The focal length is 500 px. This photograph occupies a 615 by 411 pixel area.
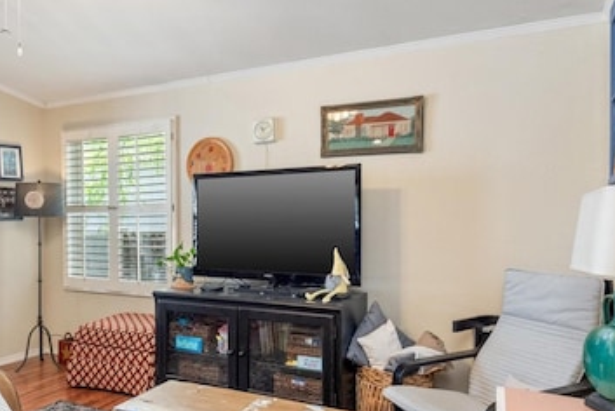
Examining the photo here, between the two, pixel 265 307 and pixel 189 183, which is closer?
pixel 265 307

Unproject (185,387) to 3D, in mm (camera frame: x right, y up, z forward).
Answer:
(-611, -909, 2407)

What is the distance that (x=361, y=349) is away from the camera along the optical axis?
10.1 ft

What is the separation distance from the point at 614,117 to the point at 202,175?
2385mm

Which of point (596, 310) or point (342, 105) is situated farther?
point (342, 105)

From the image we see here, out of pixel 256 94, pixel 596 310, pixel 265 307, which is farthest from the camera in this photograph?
pixel 256 94

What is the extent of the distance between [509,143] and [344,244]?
114 centimetres

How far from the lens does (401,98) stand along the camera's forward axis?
348 cm

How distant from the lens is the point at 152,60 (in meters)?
3.63

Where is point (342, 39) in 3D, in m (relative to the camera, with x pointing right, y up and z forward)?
(0.19, 1.05, 3.36)

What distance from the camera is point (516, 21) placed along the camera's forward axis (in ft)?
10.5

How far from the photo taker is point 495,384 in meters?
2.75

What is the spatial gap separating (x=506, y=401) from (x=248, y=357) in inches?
71.1

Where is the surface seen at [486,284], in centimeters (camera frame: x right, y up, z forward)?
(106, -49, 329)

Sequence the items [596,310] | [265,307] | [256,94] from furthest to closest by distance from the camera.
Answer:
[256,94] > [265,307] > [596,310]

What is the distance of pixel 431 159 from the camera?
342cm

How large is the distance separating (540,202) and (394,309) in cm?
106

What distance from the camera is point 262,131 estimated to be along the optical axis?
147 inches

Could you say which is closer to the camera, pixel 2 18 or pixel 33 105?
pixel 2 18

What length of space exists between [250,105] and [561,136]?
2.00 metres

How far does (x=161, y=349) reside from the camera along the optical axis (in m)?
3.34

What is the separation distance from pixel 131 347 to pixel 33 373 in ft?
3.74

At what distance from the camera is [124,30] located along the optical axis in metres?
3.21
